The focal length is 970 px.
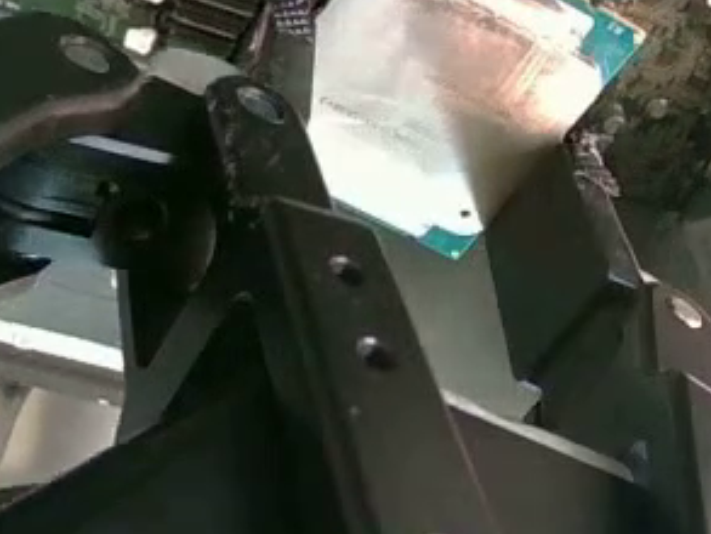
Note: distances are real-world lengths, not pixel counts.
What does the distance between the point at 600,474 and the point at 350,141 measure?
7.3cm

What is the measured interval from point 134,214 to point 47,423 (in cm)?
33.4

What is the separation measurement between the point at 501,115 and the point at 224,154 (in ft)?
0.19

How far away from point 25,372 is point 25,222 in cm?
14.6

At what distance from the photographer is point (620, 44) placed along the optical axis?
0.459ft

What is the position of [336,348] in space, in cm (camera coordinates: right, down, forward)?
(-0.2, 0.6, 7.8)

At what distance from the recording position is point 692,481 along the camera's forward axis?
3.41 inches

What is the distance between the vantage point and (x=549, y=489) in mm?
86

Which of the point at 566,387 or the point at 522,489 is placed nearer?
the point at 522,489

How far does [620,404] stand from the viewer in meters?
0.11

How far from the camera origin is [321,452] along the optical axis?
0.07 meters

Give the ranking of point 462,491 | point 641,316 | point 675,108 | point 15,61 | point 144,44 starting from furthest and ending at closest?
point 675,108, point 144,44, point 641,316, point 15,61, point 462,491

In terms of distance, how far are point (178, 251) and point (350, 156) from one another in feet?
0.16

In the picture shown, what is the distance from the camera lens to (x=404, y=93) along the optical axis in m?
0.14

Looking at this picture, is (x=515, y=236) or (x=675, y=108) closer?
(x=515, y=236)

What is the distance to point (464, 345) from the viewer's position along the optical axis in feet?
0.99

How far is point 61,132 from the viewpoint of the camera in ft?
0.31

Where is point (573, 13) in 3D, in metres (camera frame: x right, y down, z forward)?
(0.032, -0.037, 0.137)

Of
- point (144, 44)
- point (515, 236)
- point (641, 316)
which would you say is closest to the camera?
point (641, 316)

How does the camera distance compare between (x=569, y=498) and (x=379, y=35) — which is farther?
(x=379, y=35)

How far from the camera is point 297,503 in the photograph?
0.07 meters

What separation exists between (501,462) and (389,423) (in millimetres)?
17

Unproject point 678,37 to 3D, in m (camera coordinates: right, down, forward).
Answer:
(0.115, -0.082, 0.336)
